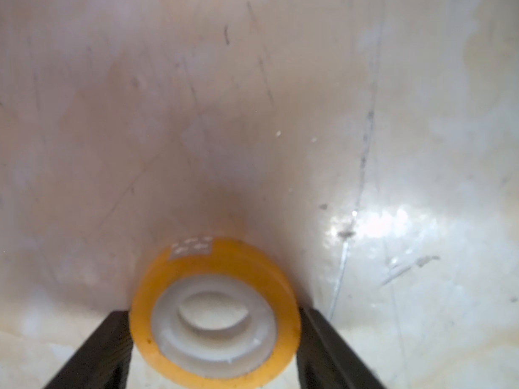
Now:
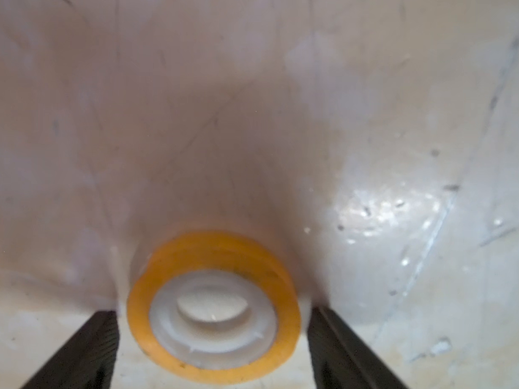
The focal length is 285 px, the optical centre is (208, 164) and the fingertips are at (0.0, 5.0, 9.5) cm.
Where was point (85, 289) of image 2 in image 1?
[40, 339]
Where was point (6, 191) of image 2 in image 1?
out of view
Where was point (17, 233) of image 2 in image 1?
out of view
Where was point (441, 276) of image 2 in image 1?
[355, 313]
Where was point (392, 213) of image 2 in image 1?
[297, 260]
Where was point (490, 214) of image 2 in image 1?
[384, 256]
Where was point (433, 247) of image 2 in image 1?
[340, 288]
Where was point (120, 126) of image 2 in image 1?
[53, 197]
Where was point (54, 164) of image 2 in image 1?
[1, 231]
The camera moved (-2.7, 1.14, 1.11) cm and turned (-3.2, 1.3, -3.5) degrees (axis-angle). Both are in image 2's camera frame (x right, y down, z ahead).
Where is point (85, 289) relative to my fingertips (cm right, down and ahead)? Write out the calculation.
Same point in image 1: (40, 339)
Lens distortion: small
With the camera's turn undone = (40, 339) rotated by (3.2, -1.3, 3.5) degrees = (27, 310)
Parallax in x = 27 - 85 = -58 px
Pixels from centre = 27 - 208 = -181 px
Depth = (focal length × move right - pixels from centre × move ahead) / parallax = (285 × (-2.7) - (-181) × 1.11) / (-58) = (-769.5 - (-200.91)) / (-58) = -568.59 / (-58) = 9.8 cm
Right of the camera ≈ -4.3 cm
Down from the camera ≈ 4.1 cm
Offset = (right, down, depth) - fingertips = (-4.3, 4.1, 9.8) - (0.0, 5.0, 9.5) = (-4.3, -0.9, 0.3) cm
Between the fingers? maybe
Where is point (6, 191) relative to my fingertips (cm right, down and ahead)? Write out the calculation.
Same point in image 1: out of view, so can't triangulate
Depth by eye ≈ 8.6 cm
Right of the camera = (x - centre x) × depth / focal length = (6 - 208) × 8.6 / 285 = -6.1 cm
Down from the camera = (y - centre y) × depth / focal length = (191 - 164) × 8.6 / 285 = 0.8 cm
Offset = (right, down, depth) - fingertips = (-6.1, 0.8, 8.6) - (0.0, 5.0, 9.5) = (-6.1, -4.2, -0.9) cm
Between the fingers? no
